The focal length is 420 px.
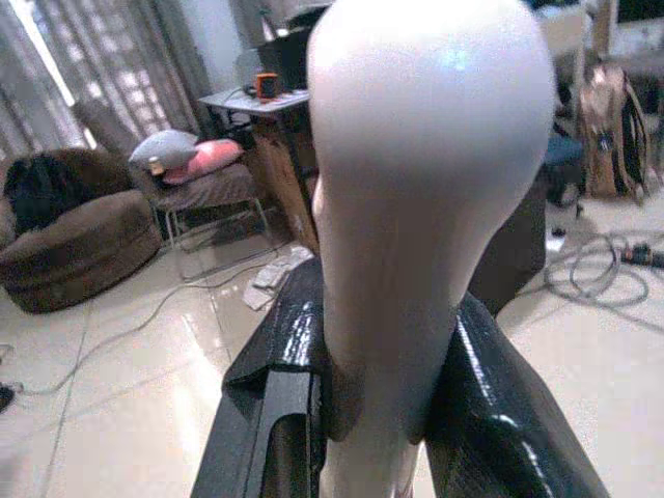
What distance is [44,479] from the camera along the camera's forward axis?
102.7 cm

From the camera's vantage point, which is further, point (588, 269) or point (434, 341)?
point (588, 269)

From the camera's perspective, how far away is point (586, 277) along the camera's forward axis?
117.3cm

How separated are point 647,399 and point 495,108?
1.050 m

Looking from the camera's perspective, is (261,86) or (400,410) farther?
(261,86)

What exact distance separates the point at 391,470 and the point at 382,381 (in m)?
0.030

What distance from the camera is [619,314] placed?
3.400ft

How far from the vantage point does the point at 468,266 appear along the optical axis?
0.190 ft

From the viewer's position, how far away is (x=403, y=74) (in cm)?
5.4

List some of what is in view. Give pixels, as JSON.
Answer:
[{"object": "pale broom handle", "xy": [425, 208]}]

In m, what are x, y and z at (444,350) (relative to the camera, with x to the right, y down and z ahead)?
(0.016, 0.015, 0.064)

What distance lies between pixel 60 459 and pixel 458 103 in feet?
4.468

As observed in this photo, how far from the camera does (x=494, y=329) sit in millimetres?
72

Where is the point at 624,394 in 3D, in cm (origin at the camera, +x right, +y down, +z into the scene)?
(59.1, 30.1, 86.8)

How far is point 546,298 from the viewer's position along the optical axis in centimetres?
114.6

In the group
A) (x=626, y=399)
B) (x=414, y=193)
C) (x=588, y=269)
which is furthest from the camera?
(x=588, y=269)

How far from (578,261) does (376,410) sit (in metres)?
1.367

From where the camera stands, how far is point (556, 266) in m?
1.249
